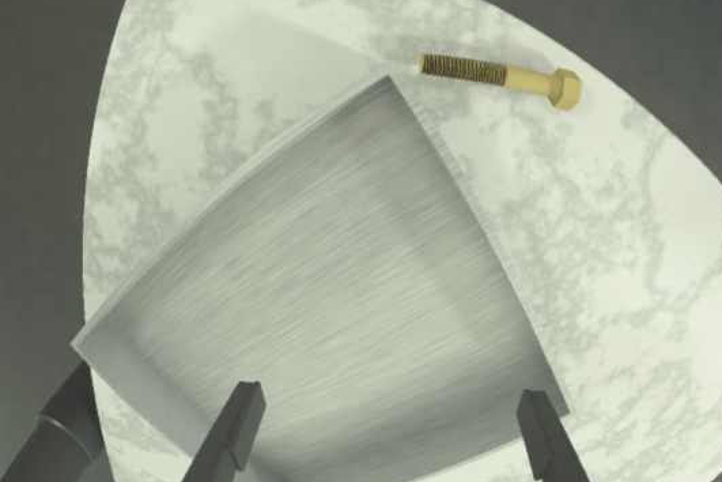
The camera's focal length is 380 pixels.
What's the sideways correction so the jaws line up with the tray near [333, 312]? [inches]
left: 1.5
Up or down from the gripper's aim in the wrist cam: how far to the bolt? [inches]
up: 3.7
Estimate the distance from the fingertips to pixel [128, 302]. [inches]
8.7
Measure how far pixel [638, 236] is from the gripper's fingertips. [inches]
7.7
